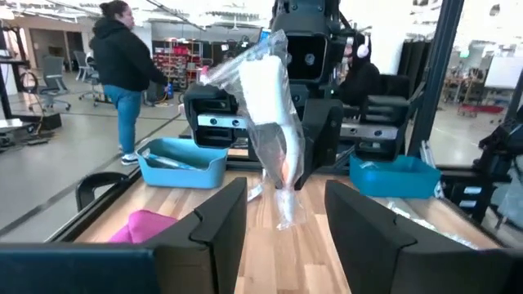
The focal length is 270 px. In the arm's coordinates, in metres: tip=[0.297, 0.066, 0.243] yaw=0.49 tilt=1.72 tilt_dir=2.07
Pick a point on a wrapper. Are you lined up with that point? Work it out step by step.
Wrapper: at (251, 76)
Going straight down, the gripper lands at: (287, 195)
Offset right in the picture ≈ -0.015 m
Offset up in the picture ≈ -0.002 m
Picture right, in the arm's axes = (cos(yaw), sin(yaw)) = (cos(0.49), sin(0.49)) = (0.882, 0.471)
Picture up, in the arm's axes = (-sin(yaw), cos(yaw)) = (-0.471, 0.882)
Move = offset right × picture right + offset up × picture up = -0.015 × (0.882, 0.471) + (-0.002) × (-0.471, 0.882) = (-0.012, -0.009) m
New position = tip + move = (0.297, 0.066) + (-0.012, -0.009) = (0.285, 0.057) m
Distance to move = √((-0.012)² + (-0.009)²) = 0.015 m
Lined up (within 0.02 m)? 0.015 < 0.02, so yes
